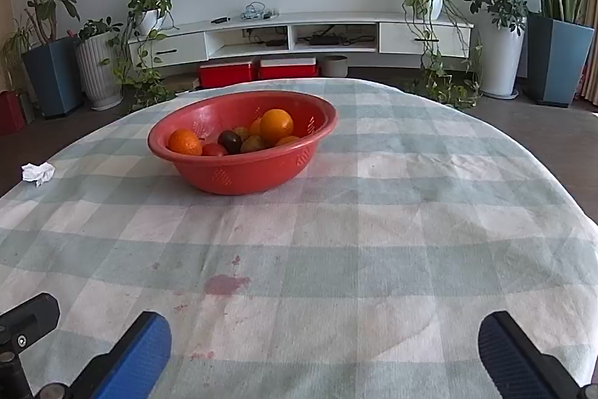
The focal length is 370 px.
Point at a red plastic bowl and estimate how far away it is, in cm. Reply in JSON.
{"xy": [248, 173], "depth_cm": 32.2}
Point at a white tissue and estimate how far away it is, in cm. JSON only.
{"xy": [41, 173], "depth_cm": 39.2}
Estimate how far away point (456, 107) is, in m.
1.877
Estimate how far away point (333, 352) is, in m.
0.214
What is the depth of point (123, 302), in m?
0.247
